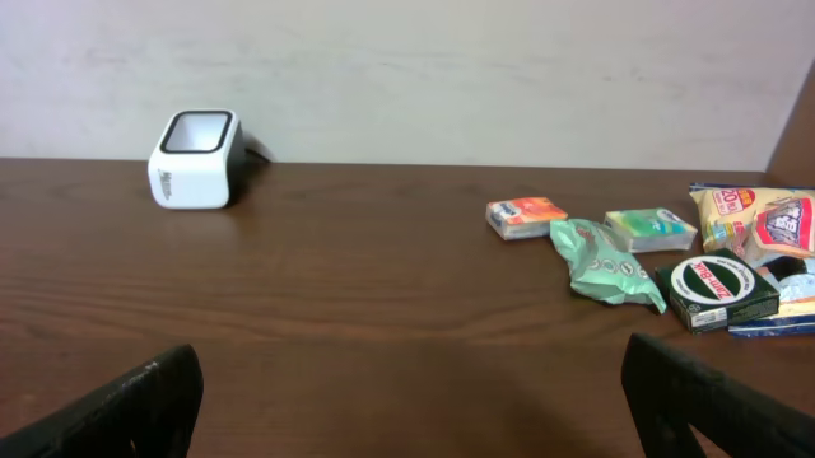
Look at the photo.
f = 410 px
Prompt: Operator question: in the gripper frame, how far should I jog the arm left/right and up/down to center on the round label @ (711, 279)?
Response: 25.8 cm right, 11.2 cm down

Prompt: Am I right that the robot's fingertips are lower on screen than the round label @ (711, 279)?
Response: yes

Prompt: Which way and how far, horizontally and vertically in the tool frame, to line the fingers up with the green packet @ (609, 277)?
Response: 17.3 cm right, 11.3 cm down

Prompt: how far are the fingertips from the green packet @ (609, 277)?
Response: 30.8 cm

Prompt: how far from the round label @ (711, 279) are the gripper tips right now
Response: 36.0 cm

